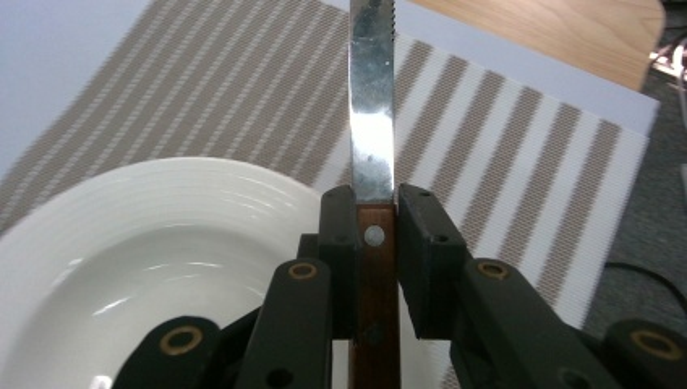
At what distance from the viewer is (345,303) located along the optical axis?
0.245 ft

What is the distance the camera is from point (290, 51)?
211mm

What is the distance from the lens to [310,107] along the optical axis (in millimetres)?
201

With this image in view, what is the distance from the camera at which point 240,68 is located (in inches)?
8.23

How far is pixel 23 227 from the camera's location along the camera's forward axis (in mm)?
154

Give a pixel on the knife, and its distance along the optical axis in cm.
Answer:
[371, 122], 9.3 cm

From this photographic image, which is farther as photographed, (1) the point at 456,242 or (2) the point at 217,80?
(2) the point at 217,80

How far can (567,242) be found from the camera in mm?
178

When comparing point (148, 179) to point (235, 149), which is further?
point (235, 149)

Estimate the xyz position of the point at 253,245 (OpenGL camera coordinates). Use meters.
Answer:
(-0.040, -0.023, -0.158)

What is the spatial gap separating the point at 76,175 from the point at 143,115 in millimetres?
49

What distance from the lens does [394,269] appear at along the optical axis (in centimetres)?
8.9

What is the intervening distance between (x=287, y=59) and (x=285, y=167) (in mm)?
68

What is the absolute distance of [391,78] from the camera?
9.3 cm

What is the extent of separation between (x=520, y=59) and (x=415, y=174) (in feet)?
0.31

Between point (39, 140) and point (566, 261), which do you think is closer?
point (566, 261)

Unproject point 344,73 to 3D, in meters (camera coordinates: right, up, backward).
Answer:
(0.001, 0.070, -0.206)

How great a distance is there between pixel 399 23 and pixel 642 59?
0.16 meters
